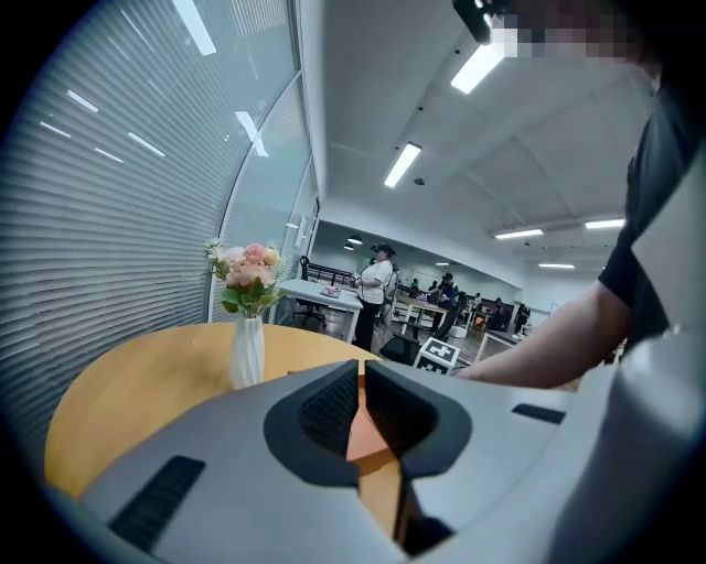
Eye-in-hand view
Estimate the true distance between the spot at pixel (x=384, y=152) and the spot at pixel (x=415, y=231). Reply in plain English.

Best guess: 2.18 m.

Does the spot at pixel (x=344, y=206) or the spot at pixel (x=292, y=282) sit farther from the camera? Reply in plain English.

I think the spot at pixel (x=344, y=206).

I need to know which of the spot at pixel (x=384, y=152) and the spot at pixel (x=415, y=231) is farther from the camera. Reply in plain English.

The spot at pixel (x=415, y=231) is further away.

Compute the depth of the spot at pixel (x=313, y=186) in camera coordinates. Reply in plain English.

It's roughly 2.49 m from the lens.

How far away does the spot at pixel (x=474, y=268) sit from the point where this was shot? Reply in plain English.

Roughly 4.67 m from the viewpoint.

Would you say the spot at pixel (x=483, y=220) sits under 10 m away from the camera? Return a boolean.

True

Now find how far the spot at pixel (x=344, y=206) is from the spot at pixel (x=313, y=186). Reply in plain English.

Looks like 1.63 m.

